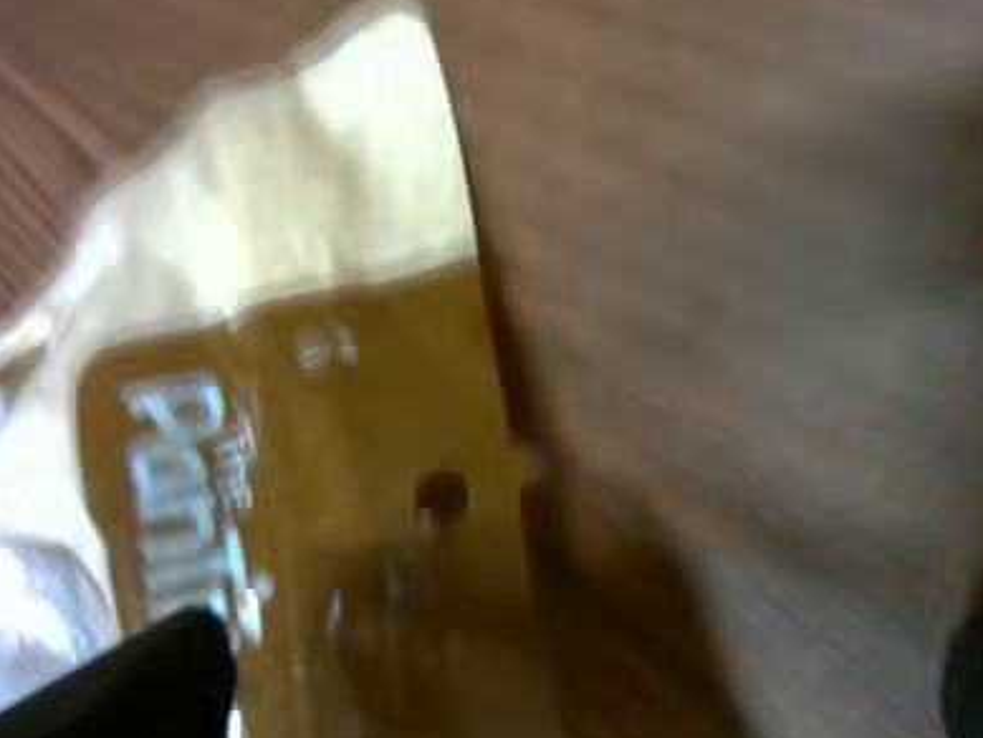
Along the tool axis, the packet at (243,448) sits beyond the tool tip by 1.4 inches.
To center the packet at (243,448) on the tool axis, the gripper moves 2.1 inches to the left and 0.3 inches up.
